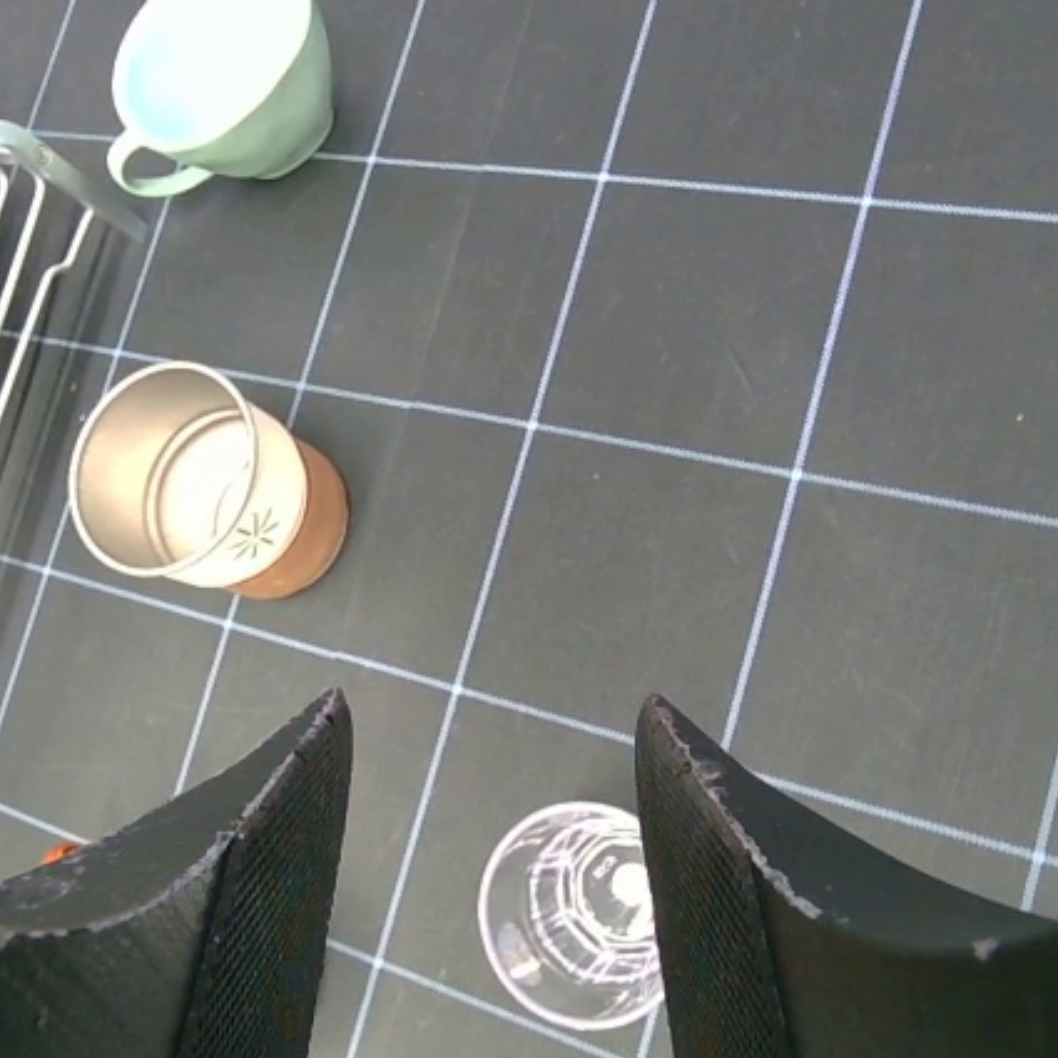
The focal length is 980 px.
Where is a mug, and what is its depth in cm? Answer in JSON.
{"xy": [220, 80], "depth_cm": 43.2}
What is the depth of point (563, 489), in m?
0.381
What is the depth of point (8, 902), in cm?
7.0
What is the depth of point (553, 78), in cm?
41.4
